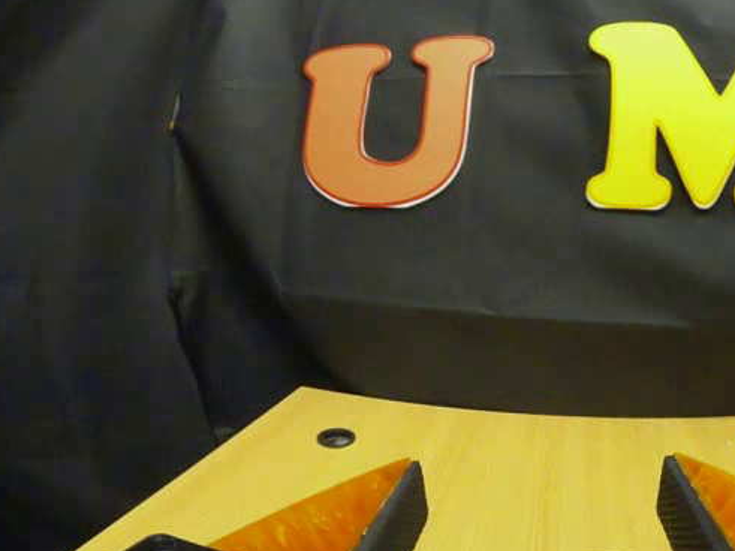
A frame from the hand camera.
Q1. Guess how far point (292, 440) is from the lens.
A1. approximately 568 millimetres

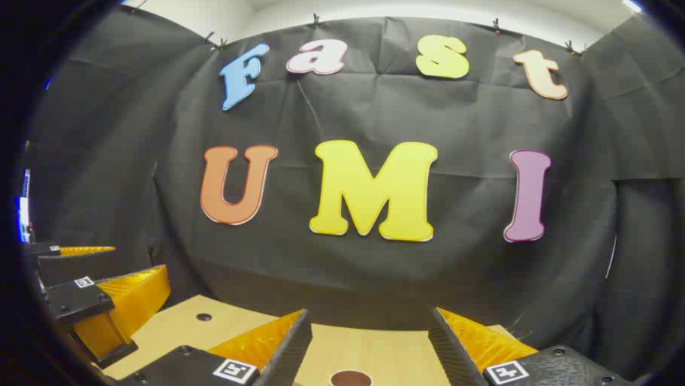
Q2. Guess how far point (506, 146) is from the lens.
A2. approximately 622 millimetres

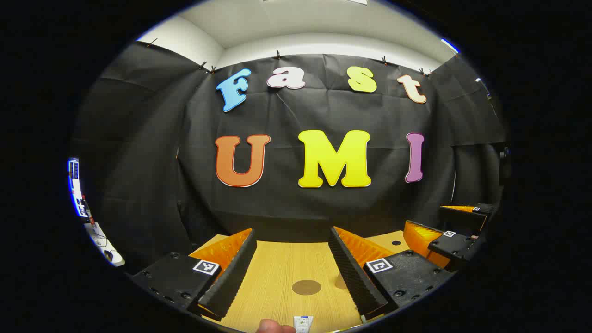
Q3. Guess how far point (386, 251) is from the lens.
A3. approximately 81 millimetres

